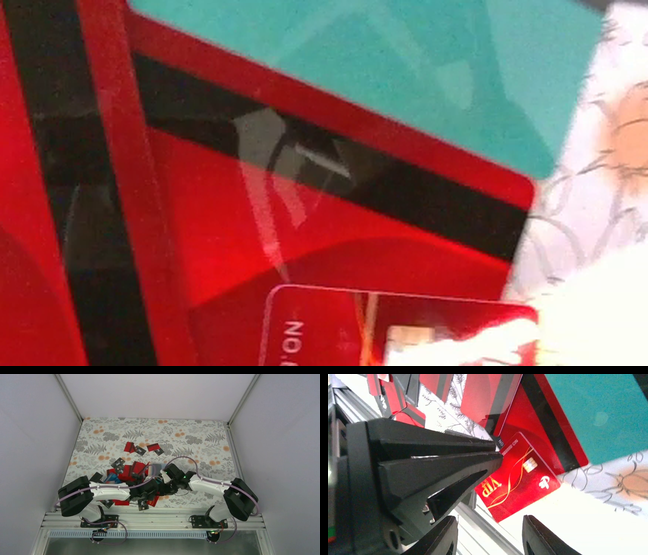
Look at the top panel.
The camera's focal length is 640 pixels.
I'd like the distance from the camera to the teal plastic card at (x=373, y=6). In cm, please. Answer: approx. 11.6 cm
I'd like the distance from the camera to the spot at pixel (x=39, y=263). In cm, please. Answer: approx. 10.0 cm
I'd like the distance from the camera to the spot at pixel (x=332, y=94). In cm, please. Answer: approx. 11.4 cm
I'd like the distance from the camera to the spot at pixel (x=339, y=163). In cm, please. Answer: approx. 11.5 cm
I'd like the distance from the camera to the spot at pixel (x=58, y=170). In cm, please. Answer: approx. 10.0 cm
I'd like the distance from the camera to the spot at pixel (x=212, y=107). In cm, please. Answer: approx. 10.8 cm
